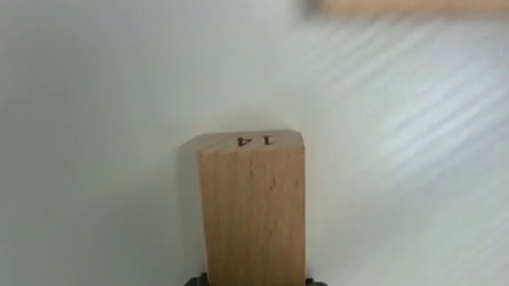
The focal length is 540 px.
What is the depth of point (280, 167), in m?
0.12
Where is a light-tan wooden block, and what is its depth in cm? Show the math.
Position in the image: (252, 172)
Edges: (208, 267), (305, 264)
Apparent size = √((305 − 208)² + (267 − 264)²) = 97 px
True size ≈ 2.3 cm
Depth = focal length × true size ÷ apparent size = 540 × 2.3 ÷ 97 = 12.8 cm
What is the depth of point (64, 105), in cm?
12.2
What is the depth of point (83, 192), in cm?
13.2
